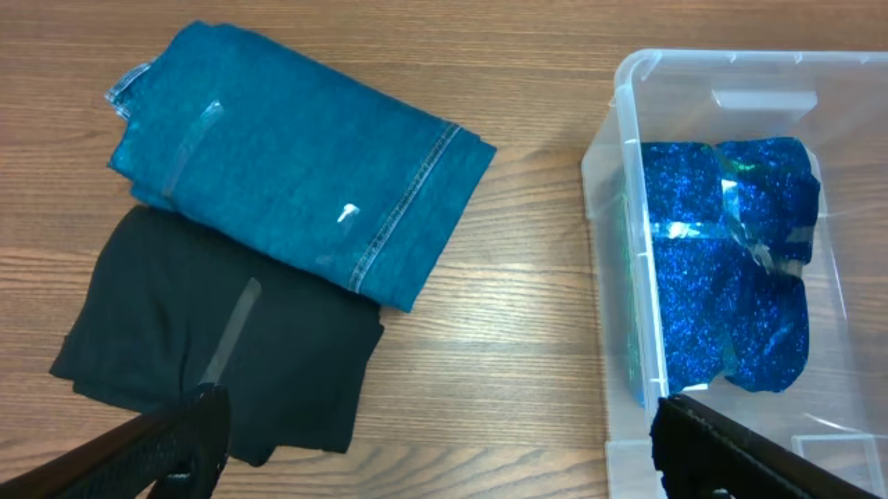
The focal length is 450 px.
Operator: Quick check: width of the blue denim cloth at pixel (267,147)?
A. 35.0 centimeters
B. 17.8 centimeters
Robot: B
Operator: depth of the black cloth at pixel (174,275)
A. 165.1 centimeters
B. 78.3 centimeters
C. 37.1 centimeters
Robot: C
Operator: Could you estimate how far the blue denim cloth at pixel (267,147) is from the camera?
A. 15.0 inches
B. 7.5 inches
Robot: A
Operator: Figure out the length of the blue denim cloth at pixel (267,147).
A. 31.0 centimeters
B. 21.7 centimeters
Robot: A
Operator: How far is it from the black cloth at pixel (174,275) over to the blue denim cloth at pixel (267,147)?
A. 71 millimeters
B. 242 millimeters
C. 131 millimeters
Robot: C
